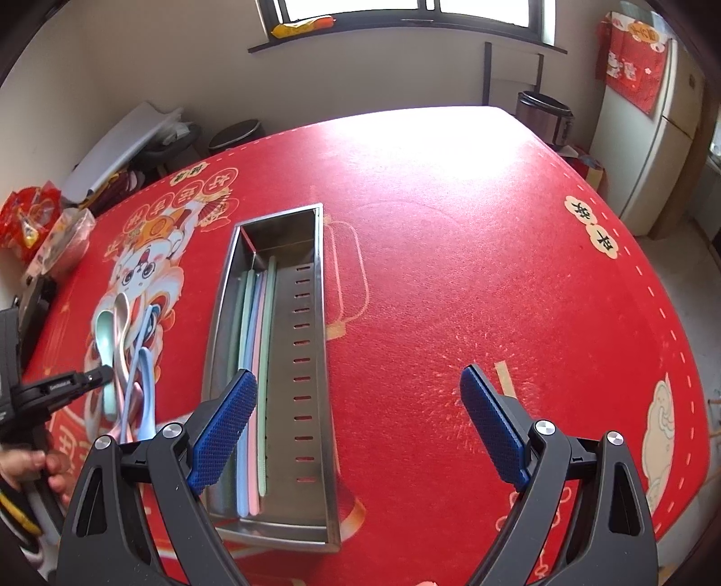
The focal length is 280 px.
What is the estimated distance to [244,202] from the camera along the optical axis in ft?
1.176

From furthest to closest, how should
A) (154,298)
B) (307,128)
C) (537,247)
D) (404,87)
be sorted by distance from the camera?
(404,87)
(307,128)
(154,298)
(537,247)

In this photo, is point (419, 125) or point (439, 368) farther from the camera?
point (419, 125)

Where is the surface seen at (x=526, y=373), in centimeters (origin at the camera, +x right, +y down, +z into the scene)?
(13.6, 5.8, 18.5)

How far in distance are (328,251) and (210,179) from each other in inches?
12.92

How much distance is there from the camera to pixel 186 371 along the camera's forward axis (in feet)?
0.749

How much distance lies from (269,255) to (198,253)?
0.373ft

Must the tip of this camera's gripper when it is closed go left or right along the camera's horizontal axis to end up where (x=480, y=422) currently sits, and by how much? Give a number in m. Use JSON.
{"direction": "right", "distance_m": 0.046}

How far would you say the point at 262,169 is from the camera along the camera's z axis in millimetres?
404

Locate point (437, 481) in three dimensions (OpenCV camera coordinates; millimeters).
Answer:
(56, 125, 156)

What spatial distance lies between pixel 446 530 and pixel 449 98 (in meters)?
1.477

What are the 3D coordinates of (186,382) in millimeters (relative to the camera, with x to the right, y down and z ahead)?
(-160, 79, 222)

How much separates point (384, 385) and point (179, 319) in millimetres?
228

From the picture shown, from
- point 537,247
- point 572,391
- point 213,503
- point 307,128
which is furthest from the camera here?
point 307,128

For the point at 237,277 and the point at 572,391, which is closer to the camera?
the point at 572,391

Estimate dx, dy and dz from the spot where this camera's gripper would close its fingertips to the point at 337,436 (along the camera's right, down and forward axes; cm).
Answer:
(-1.4, 6.2, 5.5)

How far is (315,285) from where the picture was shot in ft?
0.683

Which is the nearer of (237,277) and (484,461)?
(484,461)

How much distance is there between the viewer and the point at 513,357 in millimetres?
194

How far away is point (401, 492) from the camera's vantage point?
15.6 centimetres

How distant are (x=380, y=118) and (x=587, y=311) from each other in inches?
18.85

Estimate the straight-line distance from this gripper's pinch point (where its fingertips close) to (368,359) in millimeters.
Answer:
85

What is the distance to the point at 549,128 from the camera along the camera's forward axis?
770 millimetres

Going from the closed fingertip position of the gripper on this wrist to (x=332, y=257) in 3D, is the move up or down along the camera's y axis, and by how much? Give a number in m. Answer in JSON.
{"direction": "up", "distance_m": 0.078}

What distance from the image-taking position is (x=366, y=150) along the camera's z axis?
0.387 meters

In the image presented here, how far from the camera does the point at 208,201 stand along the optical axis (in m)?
0.383

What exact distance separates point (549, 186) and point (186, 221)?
54.3 cm
